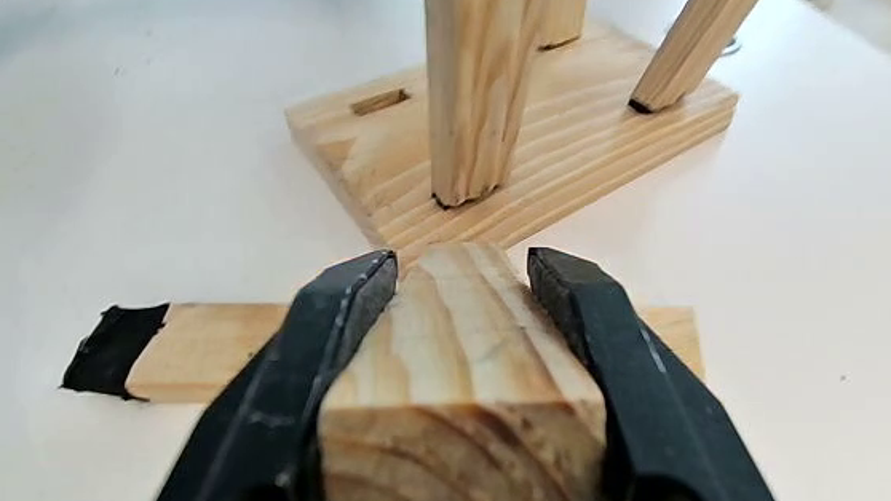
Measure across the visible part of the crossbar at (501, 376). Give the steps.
Physical size ≈ 3.3 cm
Endpoints: (337, 378), (591, 376)
Apparent size = √((591 - 337)² + (378 - 376)²) = 254 px
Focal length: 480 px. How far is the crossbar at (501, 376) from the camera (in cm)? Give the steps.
Distance from the camera = focal length · physical size / apparent size = 480 · 3.3 / 254 = 6.2 cm
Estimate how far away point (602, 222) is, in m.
0.247
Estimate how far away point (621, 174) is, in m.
0.257
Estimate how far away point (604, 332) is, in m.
0.067
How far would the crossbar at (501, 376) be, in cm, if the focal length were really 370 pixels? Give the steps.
Distance from the camera = focal length · physical size / apparent size = 370 · 3.3 / 254 = 4.8 cm
